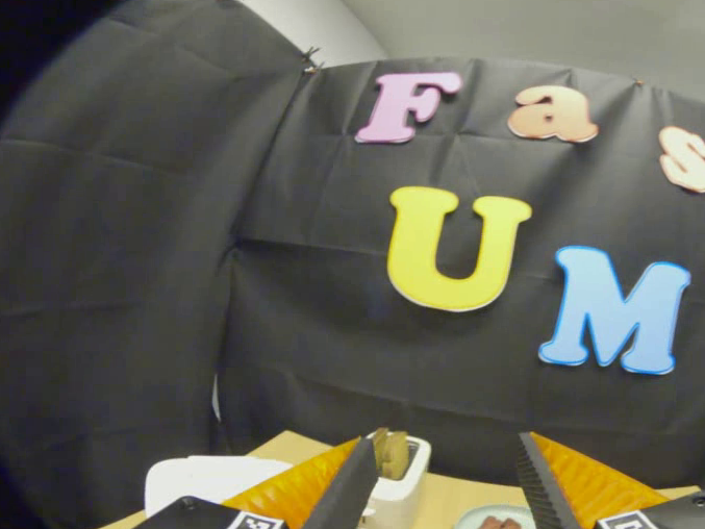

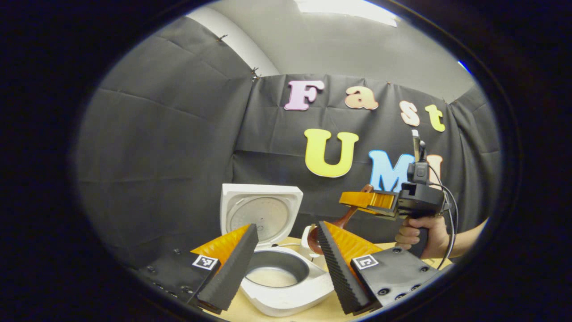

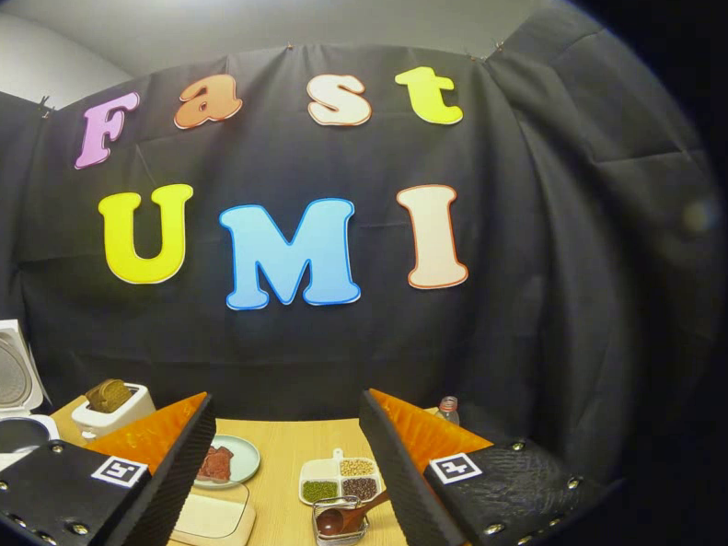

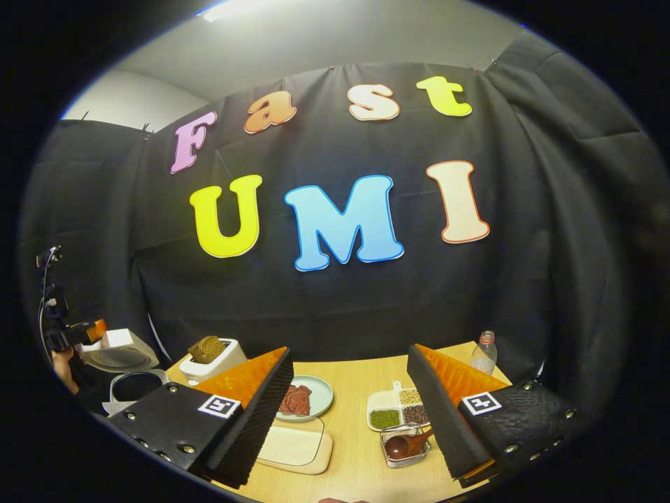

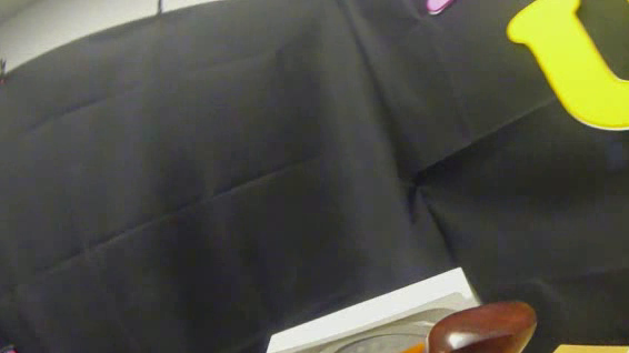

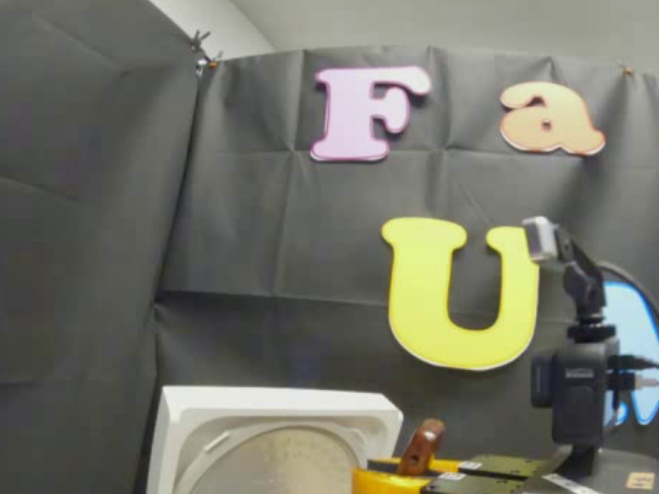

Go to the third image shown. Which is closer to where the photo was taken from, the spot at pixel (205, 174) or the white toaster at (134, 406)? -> Of the white toaster at (134, 406) and the spot at pixel (205, 174), the one nearer the lens is the white toaster at (134, 406).
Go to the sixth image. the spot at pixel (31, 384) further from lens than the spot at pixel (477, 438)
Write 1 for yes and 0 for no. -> 0
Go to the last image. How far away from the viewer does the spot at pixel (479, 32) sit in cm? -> The depth of the spot at pixel (479, 32) is 228.3 cm.
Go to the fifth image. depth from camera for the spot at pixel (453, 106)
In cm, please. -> Measured from the camera, the spot at pixel (453, 106) is 68.7 cm away.
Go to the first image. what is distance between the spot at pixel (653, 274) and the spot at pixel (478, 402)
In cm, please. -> The spot at pixel (653, 274) and the spot at pixel (478, 402) sit about 54.6 cm from each other.
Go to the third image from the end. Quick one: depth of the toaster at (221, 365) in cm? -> The camera sees the toaster at (221, 365) at a depth of 44.6 cm.
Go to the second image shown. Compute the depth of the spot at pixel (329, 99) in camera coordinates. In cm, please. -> Looking through the camera, the spot at pixel (329, 99) is about 99.4 cm away.
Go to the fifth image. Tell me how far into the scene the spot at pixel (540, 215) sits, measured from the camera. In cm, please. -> The photo places the spot at pixel (540, 215) at a depth of 54.7 cm.
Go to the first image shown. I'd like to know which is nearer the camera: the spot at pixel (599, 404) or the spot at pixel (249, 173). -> The spot at pixel (599, 404) and the spot at pixel (249, 173) differ in depth, and the closer of them is the spot at pixel (599, 404).
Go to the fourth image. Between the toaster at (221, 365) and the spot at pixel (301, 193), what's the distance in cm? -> The distance separating the toaster at (221, 365) and the spot at pixel (301, 193) is roughly 61.0 cm.
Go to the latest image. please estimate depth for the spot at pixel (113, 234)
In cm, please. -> In camera coordinates, the spot at pixel (113, 234) has a depth of 90.5 cm.
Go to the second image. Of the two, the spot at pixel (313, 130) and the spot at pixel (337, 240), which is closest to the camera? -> Comparing the spot at pixel (313, 130) with the spot at pixel (337, 240), the nearer to the camera is the spot at pixel (337, 240).
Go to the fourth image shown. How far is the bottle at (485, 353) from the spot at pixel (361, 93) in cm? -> The Euclidean distance from the bottle at (485, 353) to the spot at pixel (361, 93) measures 101.1 cm.
